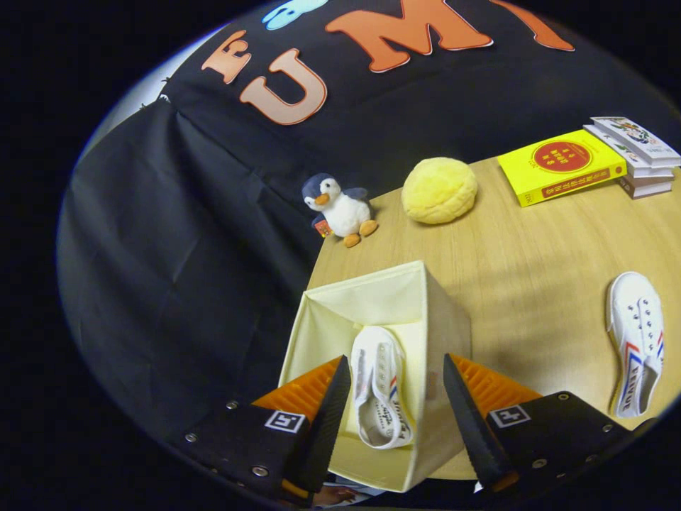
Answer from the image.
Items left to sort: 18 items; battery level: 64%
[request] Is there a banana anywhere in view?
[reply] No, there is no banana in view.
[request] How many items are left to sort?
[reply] There are 18 items left to sort.
[request] At what distance from the camera does the spot at (x=358, y=263) appear (inches)? Format: JSON
[reply] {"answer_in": 21.6}
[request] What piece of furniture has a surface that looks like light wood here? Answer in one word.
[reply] Table
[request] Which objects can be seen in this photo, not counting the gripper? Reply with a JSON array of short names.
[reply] ["penguin plush toy", "round yellow plush object", "yellow book", "stack of books", "white shoes", "cream bin", "table", "black cloth", "large letters"]
